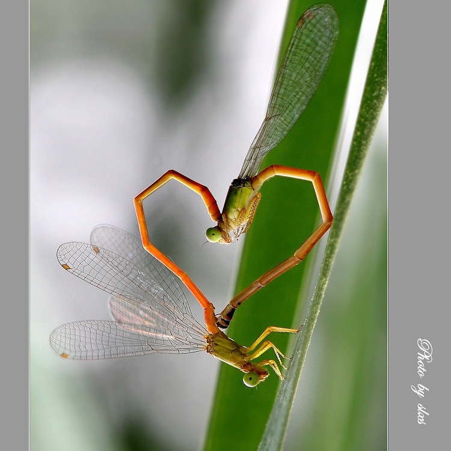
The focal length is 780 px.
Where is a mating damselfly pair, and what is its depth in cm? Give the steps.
Location: (152, 271)
Edge pixels: (119, 355), (335, 15)
Apparent span = sqrt((335 - 119)**2 + (355 - 15)**2) = 403 px
True span ~ 4.0 cm
Depth = focal length * true span / apparent span = 780 * 4.0 / 403 = 7.7 cm
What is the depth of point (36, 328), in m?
0.079
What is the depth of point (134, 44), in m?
0.076
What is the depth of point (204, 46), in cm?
7.6
